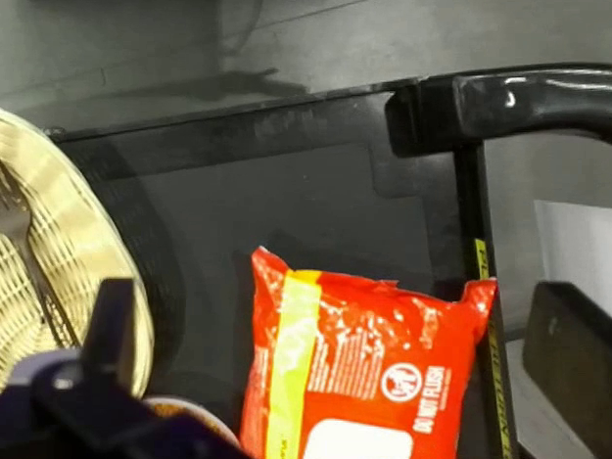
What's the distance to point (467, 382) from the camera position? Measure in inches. ~19.7 inches
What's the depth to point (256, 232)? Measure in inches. ~19.0 inches
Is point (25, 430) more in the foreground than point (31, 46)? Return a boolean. true
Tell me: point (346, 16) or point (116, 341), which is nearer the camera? point (116, 341)
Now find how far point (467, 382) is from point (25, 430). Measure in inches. ~16.9 inches
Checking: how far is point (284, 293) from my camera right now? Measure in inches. ~17.3 inches
